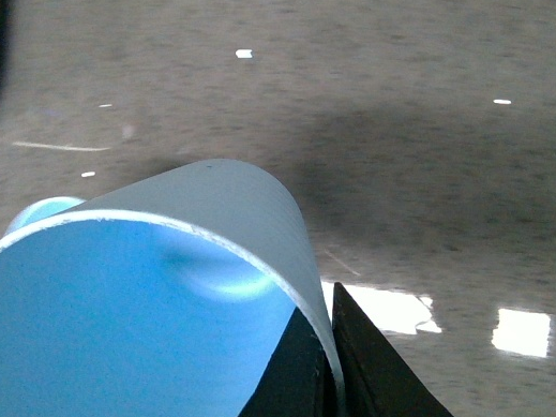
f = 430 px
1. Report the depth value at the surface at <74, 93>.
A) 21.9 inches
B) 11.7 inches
B
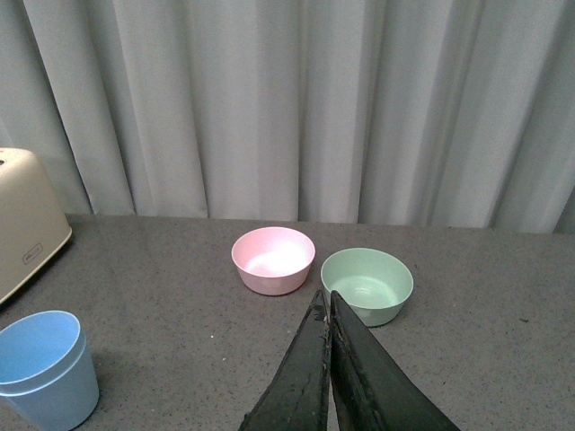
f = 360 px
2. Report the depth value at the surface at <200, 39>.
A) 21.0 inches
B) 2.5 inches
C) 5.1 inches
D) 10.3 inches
A
